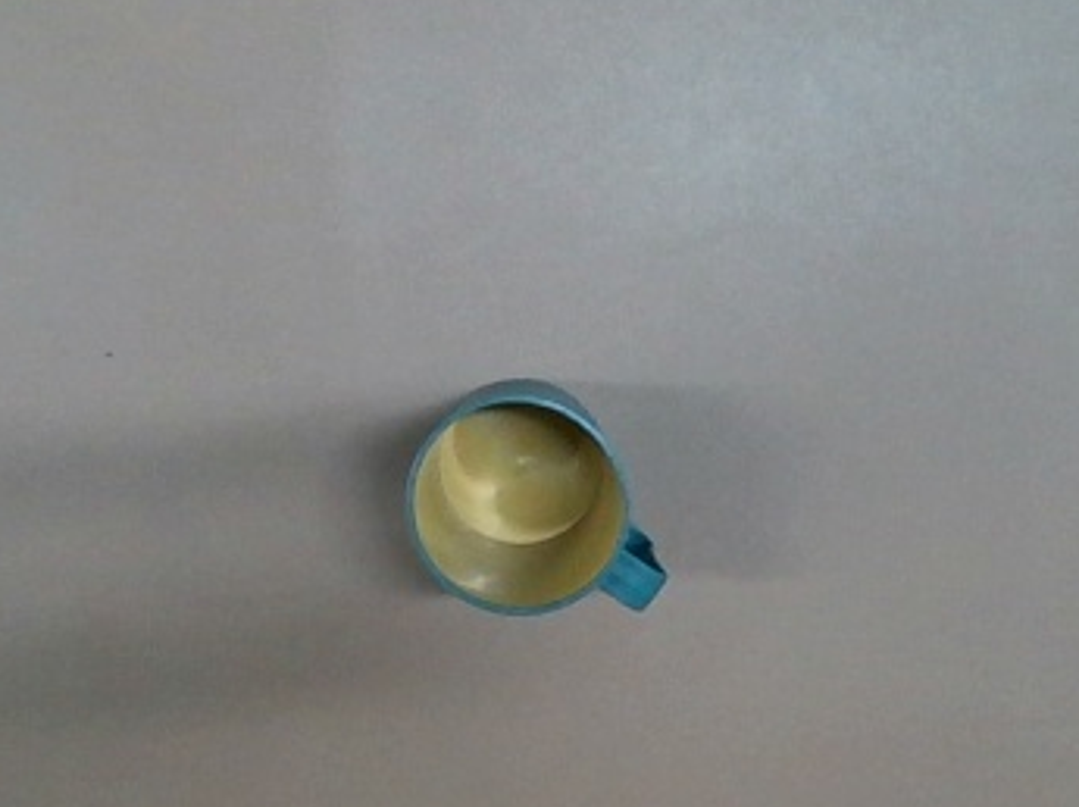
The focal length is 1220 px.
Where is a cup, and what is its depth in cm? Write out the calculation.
Pixel: (523, 527)
Edges: (472, 391), (558, 606)
Apparent size = sqrt((558 - 472)^2 + (606 - 391)^2) = 232 px
Physical size ≈ 10.0 cm
Distance = focal length * physical size / apparent size = 1220 * 10.0 / 232 = 52.6 cm
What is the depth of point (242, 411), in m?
0.54
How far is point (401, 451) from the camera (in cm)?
54.3
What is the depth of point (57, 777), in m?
0.57
